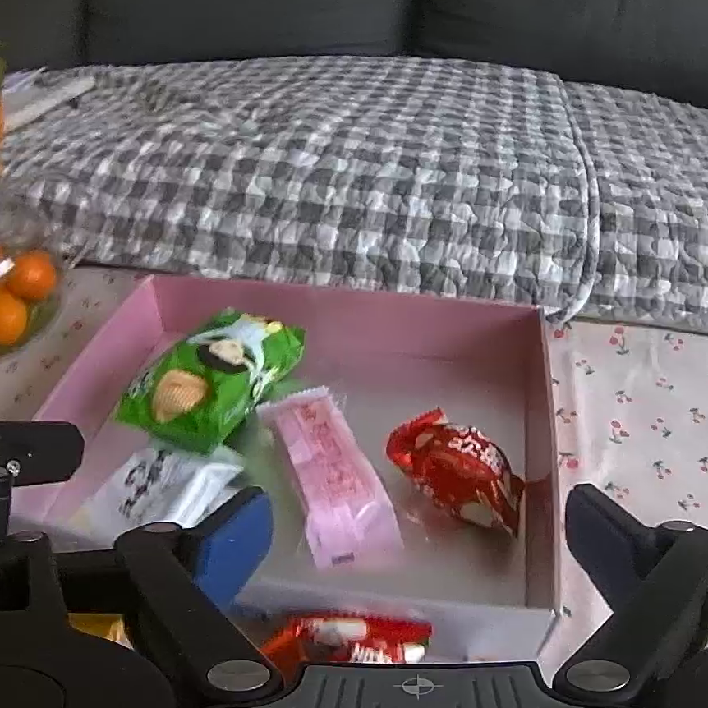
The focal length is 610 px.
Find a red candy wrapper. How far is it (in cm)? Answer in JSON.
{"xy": [462, 471], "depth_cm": 26.8}
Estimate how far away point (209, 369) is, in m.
0.289
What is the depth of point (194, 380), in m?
0.284
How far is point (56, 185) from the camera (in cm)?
43.8
